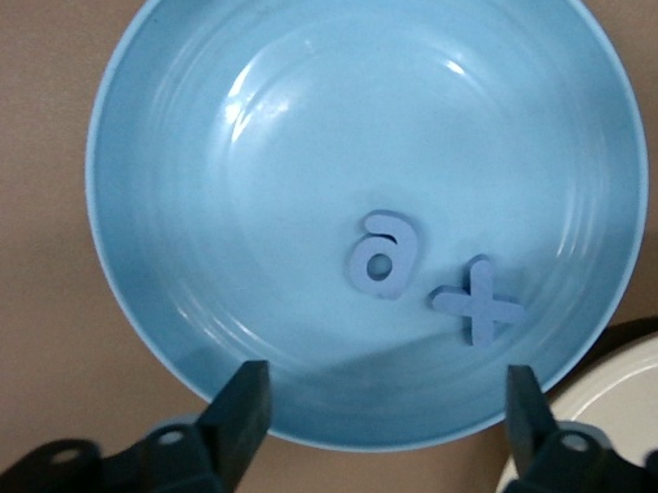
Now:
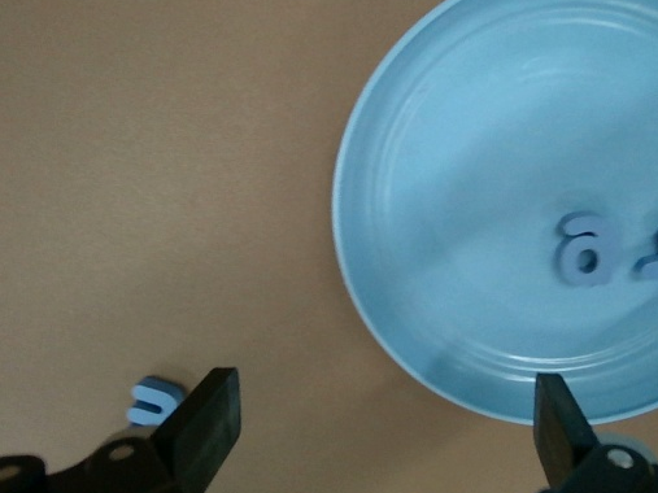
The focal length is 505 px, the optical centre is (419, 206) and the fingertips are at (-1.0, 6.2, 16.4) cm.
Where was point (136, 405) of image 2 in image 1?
out of view
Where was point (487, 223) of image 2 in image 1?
[288, 189]
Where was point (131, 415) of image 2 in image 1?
out of view
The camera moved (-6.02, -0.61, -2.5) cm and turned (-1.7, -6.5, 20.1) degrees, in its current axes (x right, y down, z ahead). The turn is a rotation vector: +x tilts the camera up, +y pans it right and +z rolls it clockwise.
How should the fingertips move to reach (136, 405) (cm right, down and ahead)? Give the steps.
In image 1: out of view, so can't triangulate
Estimated depth ≈ 25.2 cm
Right of the camera ≈ -14.3 cm
Down from the camera ≈ 10.0 cm
Offset = (right, down, depth) - fingertips = (-14.3, 10.0, 25.2) - (-1.0, 6.2, 16.4) = (-13.3, 3.8, 8.8) cm
Between the fingers? no
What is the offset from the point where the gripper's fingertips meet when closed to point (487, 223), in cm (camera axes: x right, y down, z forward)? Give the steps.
In image 1: (288, 189)
Lens distortion: small
Without the rotation = (288, 189) rotated by (1.7, 6.5, -20.1) degrees = (346, 210)
Disparity in x = 346 - 487 = -141 px
Pixels from centre = 346 - 419 = -73 px
Depth = (focal length · move right - pixels from centre · move ahead) / disparity = (505 · (-6.02) - (-73) · (-2.5)) / (-141) = (-3040.1 - 182.5) / (-141) = -3222.6 / (-141) = 22.9 cm
Right of the camera = (x - centre x) · depth / focal length = (487 - 419) · 22.9 / 505 = 3.1 cm
Down from the camera = (y - centre y) · depth / focal length = (223 - 206) · 22.9 / 505 = 0.8 cm
Offset = (right, down, depth) - fingertips = (3.1, 0.8, 22.9) - (-1.0, 6.2, 16.4) = (4.1, -5.4, 6.5) cm
Between the fingers? no
